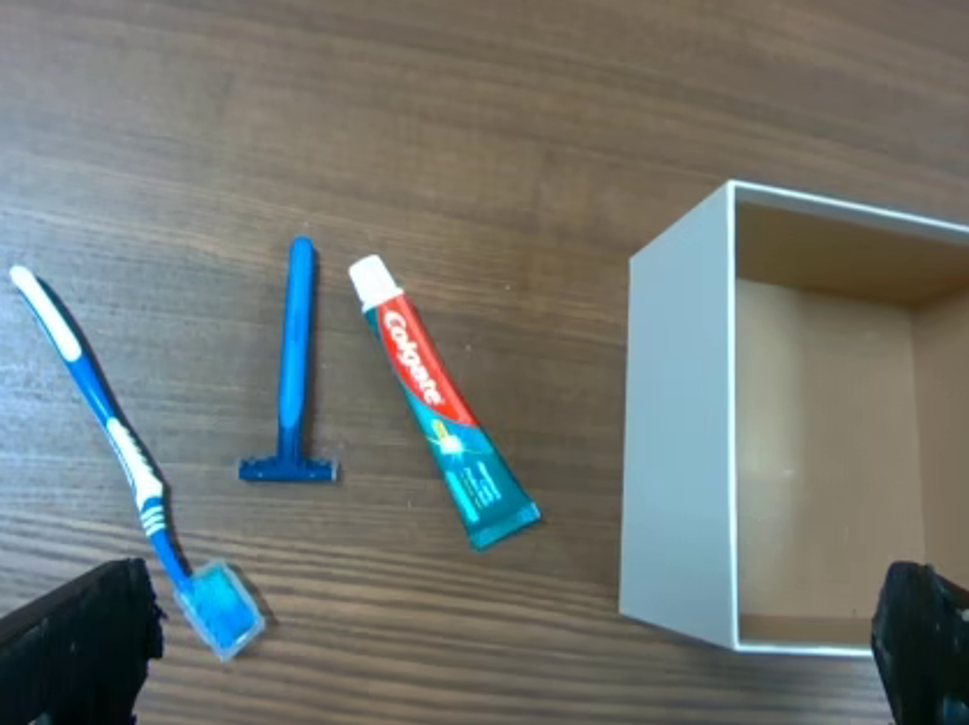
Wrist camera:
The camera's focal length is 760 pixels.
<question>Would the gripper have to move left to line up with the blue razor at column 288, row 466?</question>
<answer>Yes</answer>
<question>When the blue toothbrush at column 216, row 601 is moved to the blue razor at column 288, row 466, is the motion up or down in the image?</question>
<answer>up</answer>
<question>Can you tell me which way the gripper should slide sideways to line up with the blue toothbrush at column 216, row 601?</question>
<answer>left</answer>
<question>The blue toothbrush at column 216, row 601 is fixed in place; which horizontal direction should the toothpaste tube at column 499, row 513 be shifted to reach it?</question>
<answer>left</answer>
